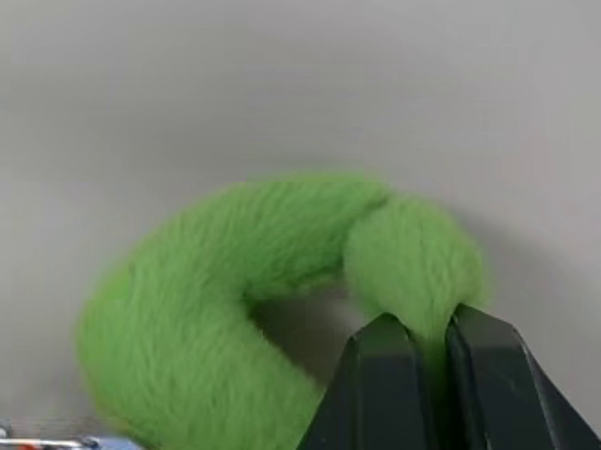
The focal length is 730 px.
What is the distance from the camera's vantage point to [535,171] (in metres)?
0.129

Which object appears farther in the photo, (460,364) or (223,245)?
(223,245)

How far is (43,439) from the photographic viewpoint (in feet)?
0.397

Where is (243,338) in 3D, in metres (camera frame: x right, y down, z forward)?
(-0.008, 0.016, 0.100)

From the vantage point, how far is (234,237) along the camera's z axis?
0.342ft

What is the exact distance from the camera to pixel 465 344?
77 mm

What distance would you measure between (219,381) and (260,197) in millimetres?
27

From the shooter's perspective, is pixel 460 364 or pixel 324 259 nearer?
pixel 460 364

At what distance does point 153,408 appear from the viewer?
0.096 m

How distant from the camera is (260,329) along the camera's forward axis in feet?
0.380

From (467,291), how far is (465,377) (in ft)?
0.069

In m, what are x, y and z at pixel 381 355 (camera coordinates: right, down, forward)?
(0.009, 0.014, 0.076)

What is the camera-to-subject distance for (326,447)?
6.8cm

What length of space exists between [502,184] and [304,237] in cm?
4.3

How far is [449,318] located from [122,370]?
0.044 metres

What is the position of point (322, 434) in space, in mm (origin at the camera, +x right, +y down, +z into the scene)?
(2, 20, 70)

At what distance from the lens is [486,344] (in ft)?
0.252

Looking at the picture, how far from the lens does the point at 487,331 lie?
0.263ft
